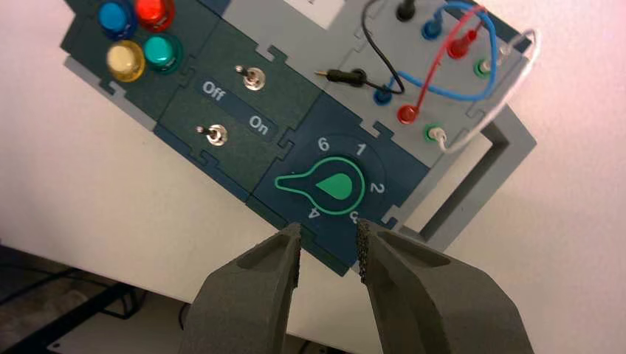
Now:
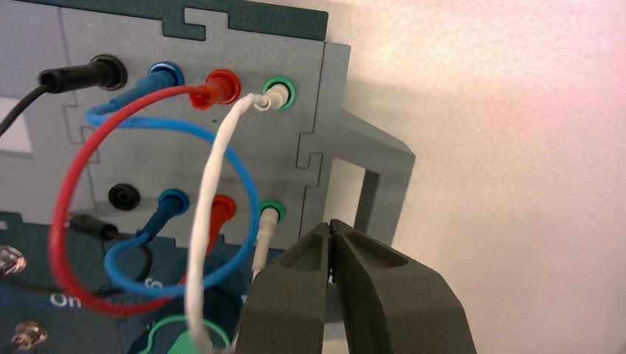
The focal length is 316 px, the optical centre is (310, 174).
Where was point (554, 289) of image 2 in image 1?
[620, 232]
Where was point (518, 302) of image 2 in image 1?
[581, 243]
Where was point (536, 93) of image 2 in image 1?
[575, 31]
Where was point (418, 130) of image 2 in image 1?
hidden
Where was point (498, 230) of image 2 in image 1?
[552, 155]
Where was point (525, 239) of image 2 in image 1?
[580, 168]
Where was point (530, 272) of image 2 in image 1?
[589, 207]
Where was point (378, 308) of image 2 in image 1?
on the gripper
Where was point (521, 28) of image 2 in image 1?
out of view
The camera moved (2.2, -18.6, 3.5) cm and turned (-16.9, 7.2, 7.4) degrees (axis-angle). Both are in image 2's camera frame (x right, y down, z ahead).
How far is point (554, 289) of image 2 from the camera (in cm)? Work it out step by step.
In image 1: (620, 232)
Lens distortion: small
Without the rotation = (620, 232) rotated by (16.9, -7.2, -7.4) degrees = (551, 103)
Parallax in y = 103 − 289 = -186 px
Pixels from centre = 103 − 174 = -71 px
Depth = (focal length × move down − pixels from centre × move ahead) ÷ parallax = (316 × (-18.6) − (-71) × 3.5) ÷ (-186) = (-5877.6 − (-248.5)) ÷ (-186) = -5629.1 ÷ (-186) = 30.3 cm
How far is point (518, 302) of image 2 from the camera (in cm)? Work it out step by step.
In image 1: (581, 243)
Lens distortion: small
Without the rotation = (581, 243) rotated by (16.9, -7.2, -7.4) degrees = (518, 117)
Parallax in y = 117 − 302 = -185 px
Pixels from centre = 117 − 174 = -57 px
Depth = (focal length × move down − pixels from centre × move ahead) ÷ parallax = (316 × (-18.6) − (-57) × 3.5) ÷ (-185) = (-5877.6 − (-199.5)) ÷ (-185) = -5678.1 ÷ (-185) = 30.7 cm
